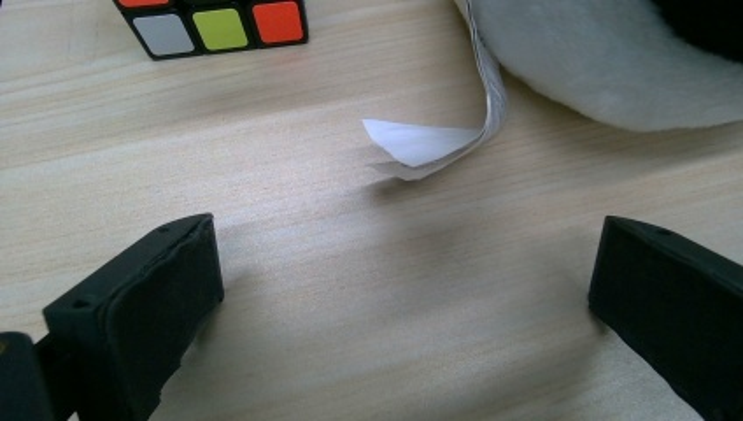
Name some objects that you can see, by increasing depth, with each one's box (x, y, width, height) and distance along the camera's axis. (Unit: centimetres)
1. gray plush toy: [471, 0, 272, 132]; 7.7 cm
2. rubik's cube: [114, 0, 194, 60]; 12.2 cm

